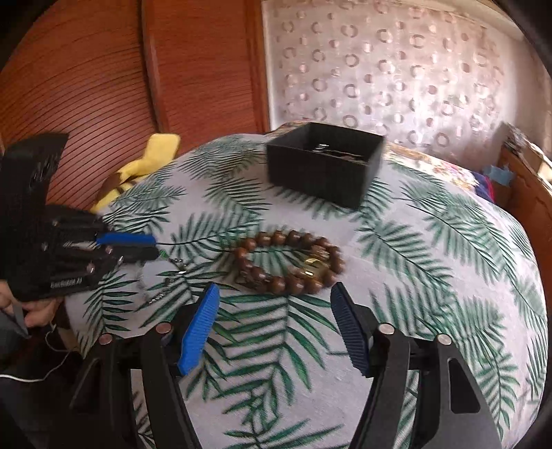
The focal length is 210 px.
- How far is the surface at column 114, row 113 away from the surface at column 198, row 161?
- 61.7 centimetres
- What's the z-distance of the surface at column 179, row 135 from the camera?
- 85.0 centimetres
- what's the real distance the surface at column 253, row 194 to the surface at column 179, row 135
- 82.9 centimetres
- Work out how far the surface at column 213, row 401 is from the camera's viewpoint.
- 10.0 centimetres
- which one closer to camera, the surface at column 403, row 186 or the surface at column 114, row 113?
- the surface at column 403, row 186
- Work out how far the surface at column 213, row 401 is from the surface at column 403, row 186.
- 32.5 centimetres
